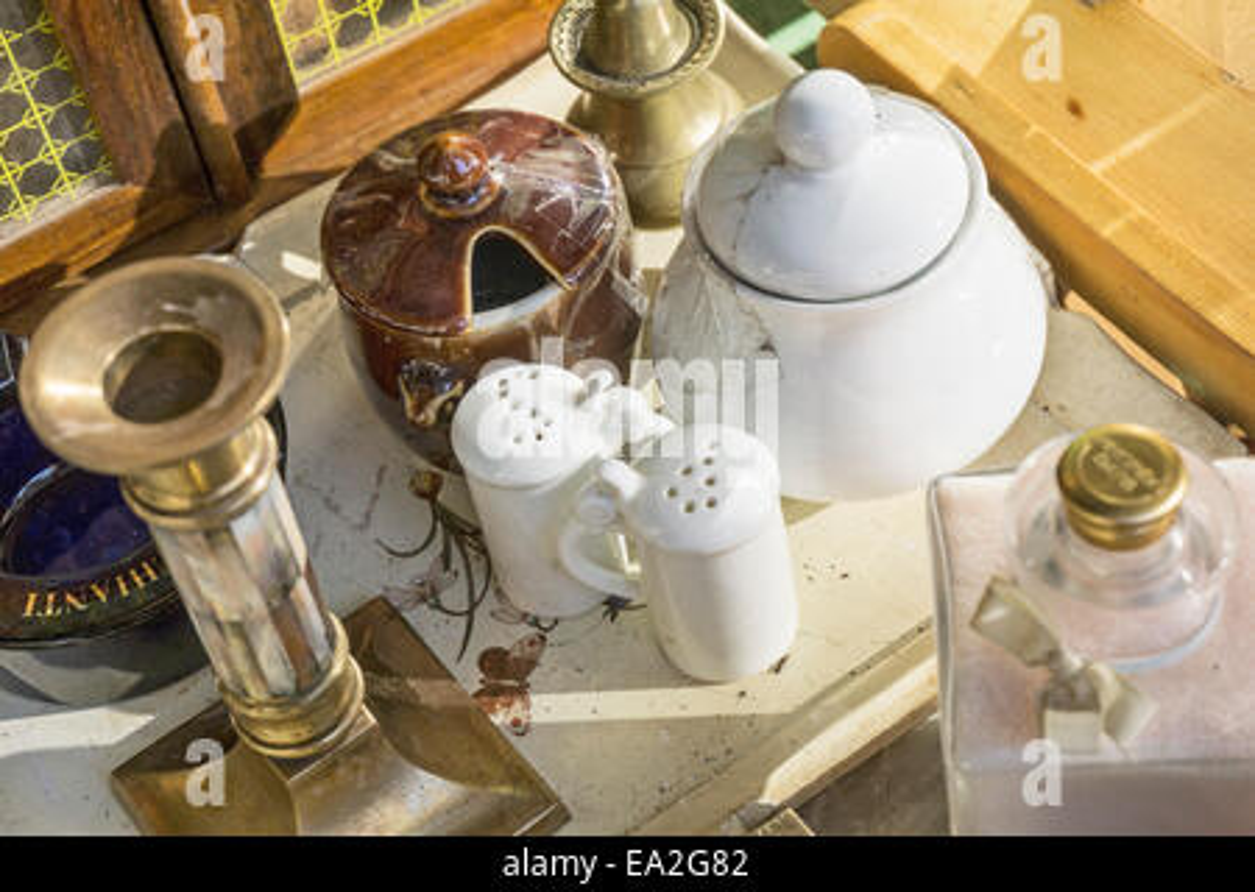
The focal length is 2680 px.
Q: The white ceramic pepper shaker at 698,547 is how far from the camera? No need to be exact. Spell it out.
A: Seventy-one centimetres.
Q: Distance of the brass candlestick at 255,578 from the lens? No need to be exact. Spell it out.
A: Sixty-seven centimetres.
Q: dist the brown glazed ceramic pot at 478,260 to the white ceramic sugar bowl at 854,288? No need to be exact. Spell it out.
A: Thirteen centimetres.
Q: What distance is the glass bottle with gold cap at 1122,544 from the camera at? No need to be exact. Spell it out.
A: Sixty-three centimetres.
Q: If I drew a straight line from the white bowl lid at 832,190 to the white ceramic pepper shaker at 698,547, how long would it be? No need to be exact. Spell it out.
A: Ten centimetres.
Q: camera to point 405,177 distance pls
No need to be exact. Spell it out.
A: Seventy-eight centimetres.
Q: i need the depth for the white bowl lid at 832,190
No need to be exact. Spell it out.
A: Seventy-one centimetres.
